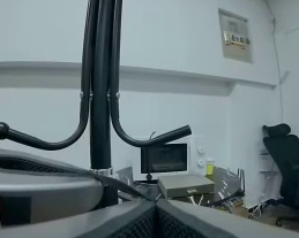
Between the coat stand located at (98, 57) and the point at (129, 32), what's closest to the camera?

coat stand located at (98, 57)

Checking: how far is the point at (290, 27) from my camera right now in metres? Roughly is fine. Leave out the unit.

1.5

what depth is the point at (184, 98) at
Answer in metres. Roughly is fine. Leave out the unit.

1.5

Find the distance between the point at (44, 23) and the camera. Answer in metres. Roughly is fine. Leave out the unit.

1.1

Work out how far the point at (273, 221) is from the camera's viewpoint. Answer in metres. Roughly is fine. Leave out the unit.

1.4

